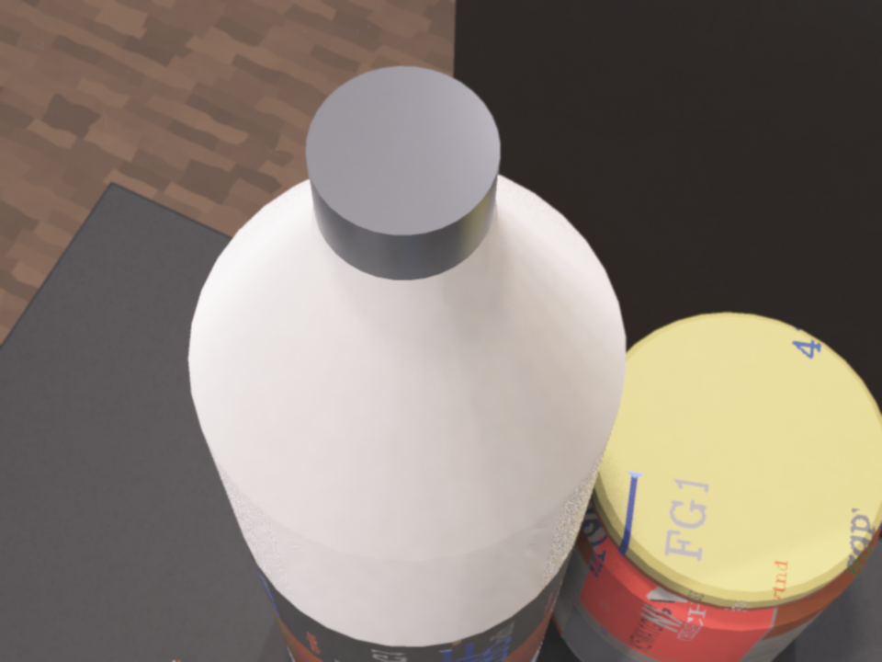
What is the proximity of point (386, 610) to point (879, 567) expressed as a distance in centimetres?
26.0

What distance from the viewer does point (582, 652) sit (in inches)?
19.65

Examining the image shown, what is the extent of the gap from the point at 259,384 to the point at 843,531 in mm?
185

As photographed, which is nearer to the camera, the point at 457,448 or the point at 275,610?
the point at 457,448

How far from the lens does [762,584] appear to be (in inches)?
15.35

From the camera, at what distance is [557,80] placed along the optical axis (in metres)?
1.008

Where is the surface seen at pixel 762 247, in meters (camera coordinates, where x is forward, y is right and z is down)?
(1.068, 0.225, -0.058)

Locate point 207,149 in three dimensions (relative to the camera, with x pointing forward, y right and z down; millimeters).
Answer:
(1615, -248, -192)

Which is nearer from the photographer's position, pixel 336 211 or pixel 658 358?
pixel 336 211

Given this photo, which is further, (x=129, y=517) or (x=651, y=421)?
(x=129, y=517)

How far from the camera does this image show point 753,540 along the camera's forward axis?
39.4cm

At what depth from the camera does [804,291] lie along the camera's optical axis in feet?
3.583

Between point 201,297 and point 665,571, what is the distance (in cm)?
15.1

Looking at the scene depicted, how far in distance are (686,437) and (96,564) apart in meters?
0.226

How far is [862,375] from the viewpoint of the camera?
115.8 cm

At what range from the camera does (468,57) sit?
1.035 m

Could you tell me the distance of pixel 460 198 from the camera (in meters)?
0.232
